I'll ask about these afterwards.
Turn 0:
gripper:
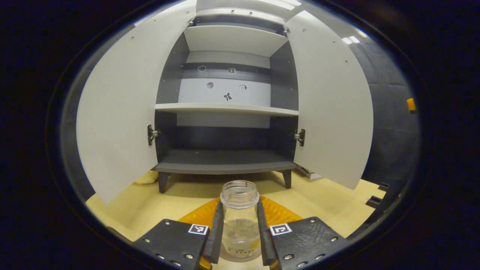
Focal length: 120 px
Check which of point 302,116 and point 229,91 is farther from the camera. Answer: point 229,91
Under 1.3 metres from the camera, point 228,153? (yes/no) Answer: yes
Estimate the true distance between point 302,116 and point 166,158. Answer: approx. 0.513 metres
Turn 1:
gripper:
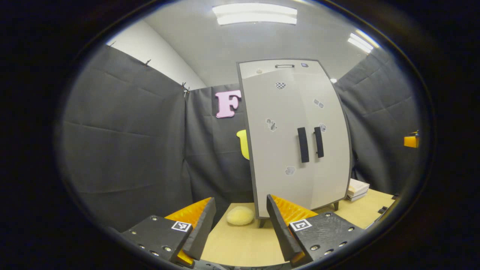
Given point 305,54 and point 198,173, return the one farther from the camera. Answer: point 305,54
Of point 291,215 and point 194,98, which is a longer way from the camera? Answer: point 194,98
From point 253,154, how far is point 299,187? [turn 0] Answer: approx. 0.270 metres
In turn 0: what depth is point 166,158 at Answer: approx. 0.376 metres
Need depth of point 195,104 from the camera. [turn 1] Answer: approx. 0.732 metres
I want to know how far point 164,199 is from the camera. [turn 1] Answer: approx. 0.432 metres
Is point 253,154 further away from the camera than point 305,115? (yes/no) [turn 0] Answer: yes
